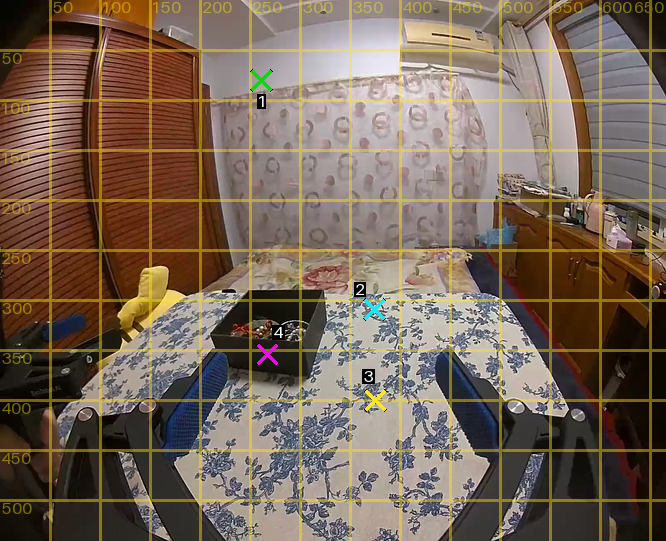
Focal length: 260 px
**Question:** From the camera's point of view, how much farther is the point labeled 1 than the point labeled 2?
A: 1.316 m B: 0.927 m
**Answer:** A

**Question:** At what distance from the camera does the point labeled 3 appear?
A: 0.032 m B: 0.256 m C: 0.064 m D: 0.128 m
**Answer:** B

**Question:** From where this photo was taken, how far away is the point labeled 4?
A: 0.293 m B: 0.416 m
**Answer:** A

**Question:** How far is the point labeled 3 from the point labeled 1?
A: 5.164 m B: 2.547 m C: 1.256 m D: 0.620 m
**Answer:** B

